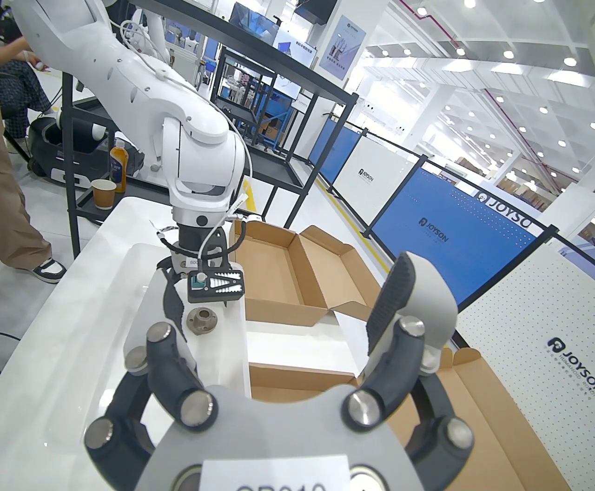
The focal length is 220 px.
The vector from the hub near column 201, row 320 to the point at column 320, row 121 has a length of 3.41m.
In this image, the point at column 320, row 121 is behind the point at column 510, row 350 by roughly 1.82m.
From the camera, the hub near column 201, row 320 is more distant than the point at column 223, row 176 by 0.09m.
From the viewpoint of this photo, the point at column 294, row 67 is 0.61m away.
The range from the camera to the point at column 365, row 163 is 2.76m.
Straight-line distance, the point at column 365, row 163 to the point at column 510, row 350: 2.24m.
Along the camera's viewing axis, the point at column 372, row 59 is 4.86m out.
